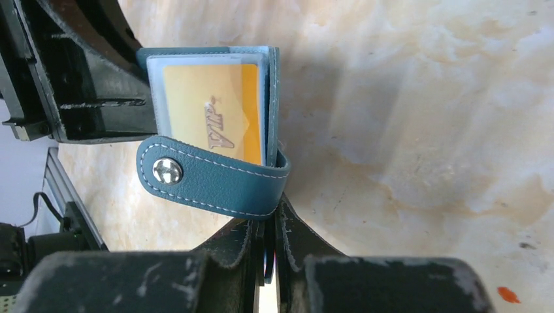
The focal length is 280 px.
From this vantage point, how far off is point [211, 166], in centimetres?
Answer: In this image, the depth of point [211, 166] is roughly 9.2 centimetres.
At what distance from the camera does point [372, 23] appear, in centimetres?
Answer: The distance from the camera to point [372, 23] is 15.6 centimetres.
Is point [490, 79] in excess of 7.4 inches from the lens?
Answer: No.
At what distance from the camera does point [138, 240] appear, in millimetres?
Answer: Relative to the camera, point [138, 240] sits at a depth of 332 millimetres.
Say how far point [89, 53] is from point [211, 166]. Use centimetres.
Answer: From point [89, 53] to point [211, 166] it is 12.9 centimetres.
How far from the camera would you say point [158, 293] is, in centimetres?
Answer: Measured from the camera, point [158, 293] is 3.1 centimetres away.
